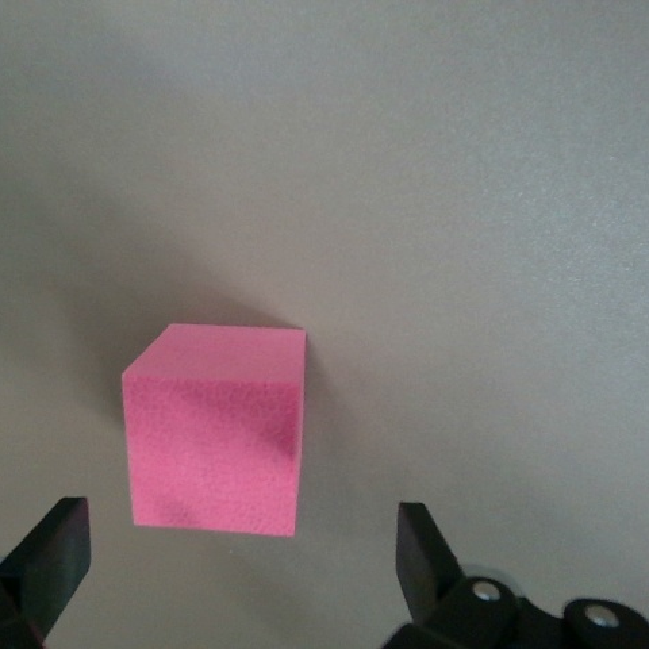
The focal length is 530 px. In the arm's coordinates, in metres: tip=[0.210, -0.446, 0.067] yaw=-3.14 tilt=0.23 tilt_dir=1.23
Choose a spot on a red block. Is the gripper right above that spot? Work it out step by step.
Red block: pixel (215, 430)
Where the gripper would land: (249, 504)
Offset right in the picture ≈ -0.010 m
Offset up in the picture ≈ 0.027 m
Picture right, in the arm's axes = (cos(yaw), sin(yaw)) = (cos(-3.14), sin(-3.14)) = (-1.000, -0.002)
Picture up, in the arm's axes = (-sin(yaw), cos(yaw)) = (0.002, -1.000)
Move = offset right × picture right + offset up × picture up = -0.010 × (-1.000, -0.002) + 0.027 × (0.002, -1.000) = (0.010, -0.027) m
Goal = tip + move = (0.210, -0.446) + (0.010, -0.027) = (0.220, -0.473) m
Distance to move = √(0.010² + (-0.027)²) = 0.029 m
Lined up (within 0.02 m)? 0.029 ≥ 0.02, so no
